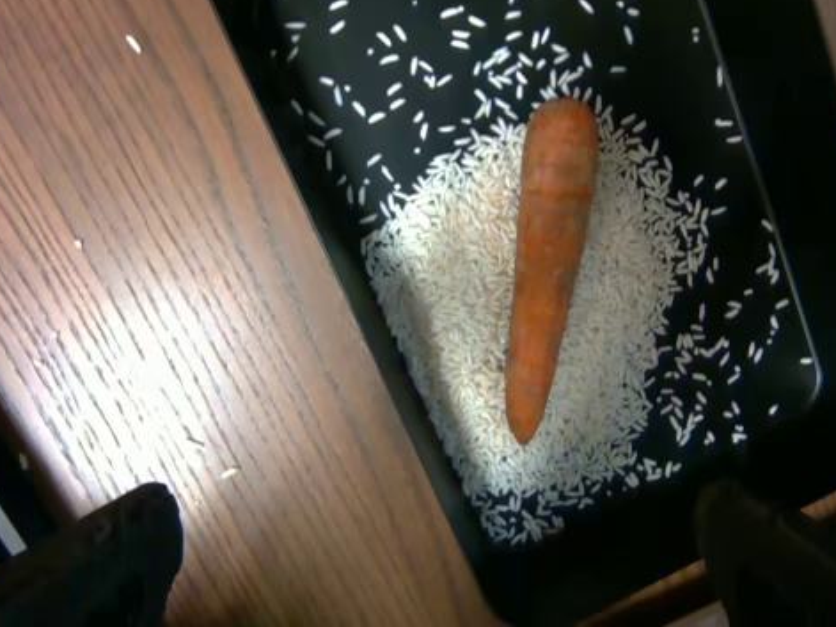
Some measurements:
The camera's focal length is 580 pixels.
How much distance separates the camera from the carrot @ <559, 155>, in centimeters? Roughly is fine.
20

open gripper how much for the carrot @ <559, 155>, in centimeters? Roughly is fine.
2

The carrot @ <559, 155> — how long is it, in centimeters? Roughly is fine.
12

